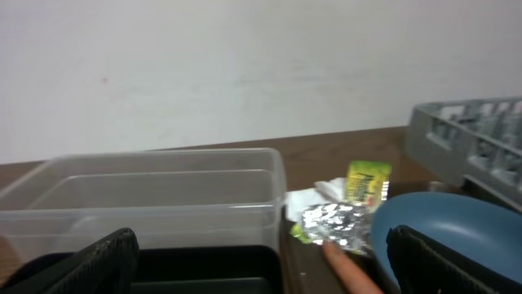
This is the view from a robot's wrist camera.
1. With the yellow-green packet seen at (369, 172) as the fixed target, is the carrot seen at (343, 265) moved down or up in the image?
up
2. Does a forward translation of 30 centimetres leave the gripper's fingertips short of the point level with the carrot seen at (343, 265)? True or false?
False.
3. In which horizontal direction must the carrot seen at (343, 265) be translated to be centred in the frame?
left
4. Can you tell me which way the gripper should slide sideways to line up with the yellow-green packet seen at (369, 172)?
right
